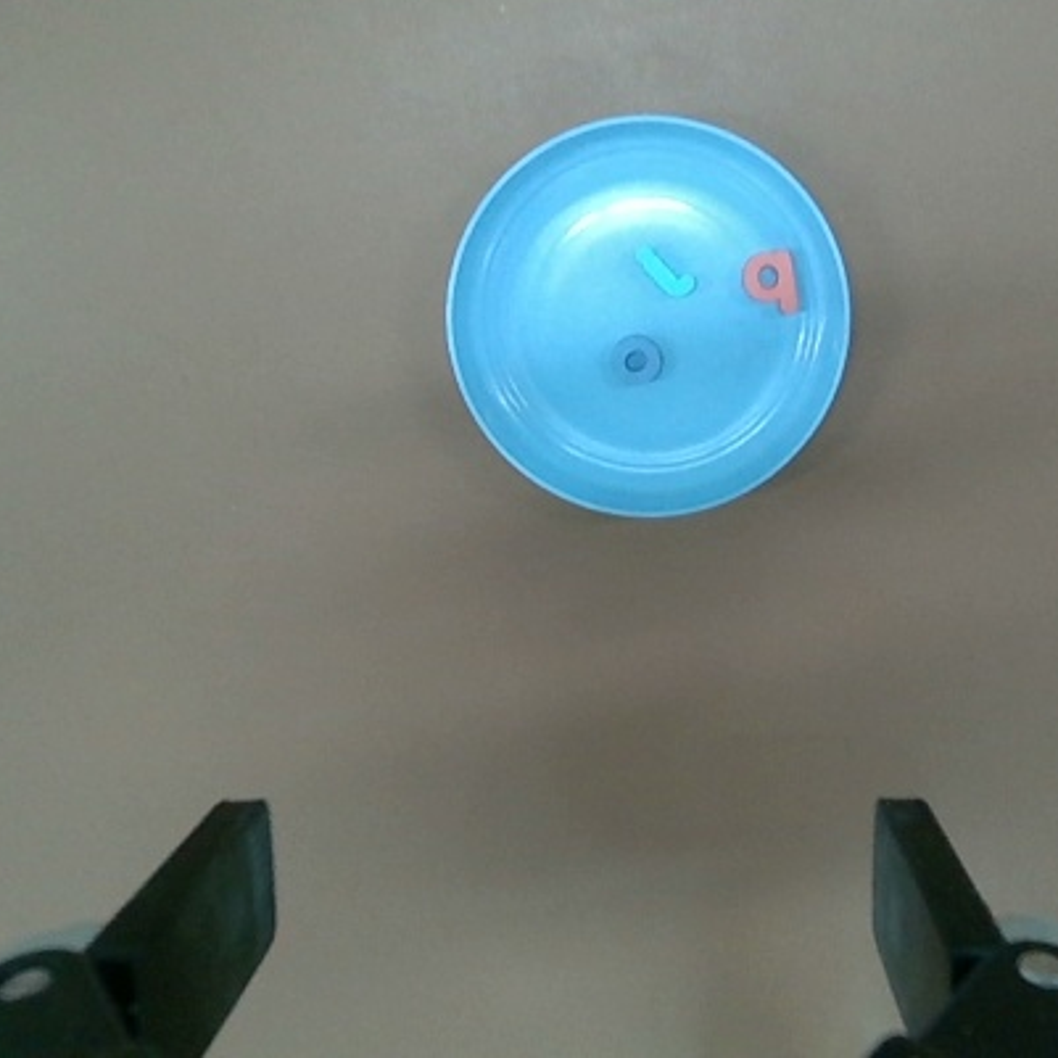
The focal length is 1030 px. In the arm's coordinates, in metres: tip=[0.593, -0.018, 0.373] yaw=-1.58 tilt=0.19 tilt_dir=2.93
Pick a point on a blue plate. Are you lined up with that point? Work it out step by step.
Blue plate: at (647, 304)
Spot straight below the gripper: (647, 358)
Gap right in the picture ≈ 0.001 m
Gap up in the picture ≈ 0.027 m
Picture right, in the arm's axes = (cos(yaw), sin(yaw)) = (cos(-1.58), sin(-1.58)) = (-0.009, -1.000)
Picture up, in the arm's axes = (-sin(yaw), cos(yaw)) = (1.000, -0.009)
Move = gap right × picture right + gap up × picture up = 0.001 × (-0.009, -1.000) + 0.027 × (1.000, -0.009) = (0.027, -0.001) m
New position = tip + move = (0.593, -0.018) + (0.027, -0.001) = (0.620, -0.019) m
Distance to move = √(0.027² + (-0.001)²) = 0.027 m
Lined up (within 0.02 m)? 0.027 ≥ 0.02, so no
